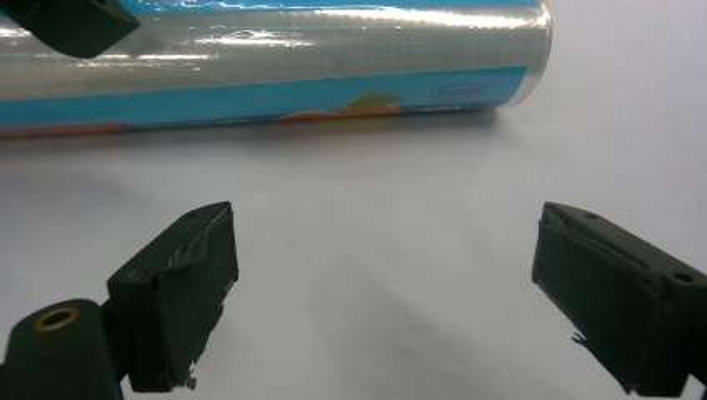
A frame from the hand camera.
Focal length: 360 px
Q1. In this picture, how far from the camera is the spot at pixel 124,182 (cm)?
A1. 15.3 centimeters

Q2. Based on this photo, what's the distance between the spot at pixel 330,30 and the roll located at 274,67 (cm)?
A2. 2.7 centimeters

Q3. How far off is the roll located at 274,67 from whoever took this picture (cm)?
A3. 14.4 centimeters

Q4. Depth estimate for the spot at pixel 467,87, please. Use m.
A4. 0.165 meters

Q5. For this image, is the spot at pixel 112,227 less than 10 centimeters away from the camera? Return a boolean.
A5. False

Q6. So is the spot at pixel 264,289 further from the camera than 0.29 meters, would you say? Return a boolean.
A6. False

